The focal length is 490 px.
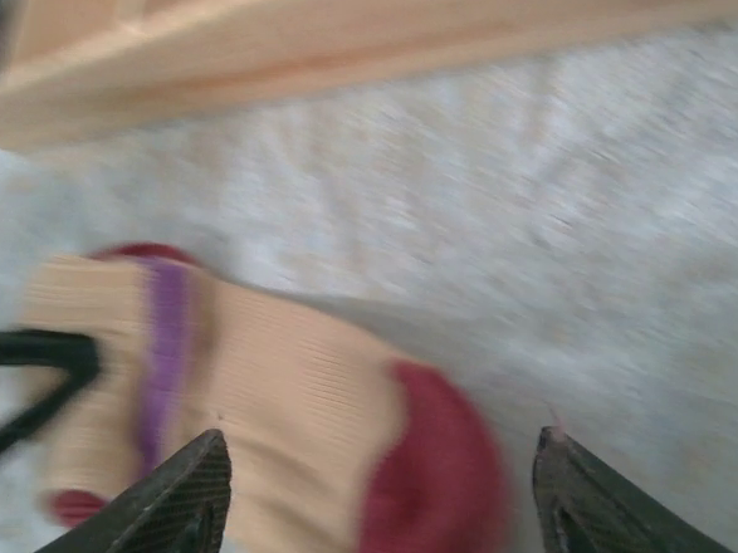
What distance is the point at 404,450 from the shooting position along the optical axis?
0.127 m

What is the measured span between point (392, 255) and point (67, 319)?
115 mm

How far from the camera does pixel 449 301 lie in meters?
0.141

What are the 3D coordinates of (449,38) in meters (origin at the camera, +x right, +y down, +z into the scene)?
(0.023, -0.067, 0.138)

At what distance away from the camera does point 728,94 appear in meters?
0.113

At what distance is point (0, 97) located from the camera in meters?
0.233

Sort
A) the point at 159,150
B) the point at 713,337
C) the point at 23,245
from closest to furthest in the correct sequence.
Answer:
1. the point at 713,337
2. the point at 159,150
3. the point at 23,245

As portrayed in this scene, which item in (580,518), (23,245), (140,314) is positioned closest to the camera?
(580,518)

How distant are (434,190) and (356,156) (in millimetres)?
34

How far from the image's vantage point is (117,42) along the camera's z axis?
0.172 meters

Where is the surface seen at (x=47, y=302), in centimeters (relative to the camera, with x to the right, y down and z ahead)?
(-11.4, 0.9, 17.2)

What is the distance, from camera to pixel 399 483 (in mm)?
125

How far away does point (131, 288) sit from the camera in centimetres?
16.5

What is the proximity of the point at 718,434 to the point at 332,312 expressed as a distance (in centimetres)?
10.7

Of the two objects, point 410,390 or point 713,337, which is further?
point 410,390

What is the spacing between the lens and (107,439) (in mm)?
156

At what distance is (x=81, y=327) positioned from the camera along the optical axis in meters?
0.167

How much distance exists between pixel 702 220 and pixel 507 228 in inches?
1.79

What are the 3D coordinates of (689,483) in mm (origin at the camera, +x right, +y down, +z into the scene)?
(69, 44, 104)

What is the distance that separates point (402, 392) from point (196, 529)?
66mm

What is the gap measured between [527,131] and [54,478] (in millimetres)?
176

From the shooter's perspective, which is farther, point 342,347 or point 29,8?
point 29,8
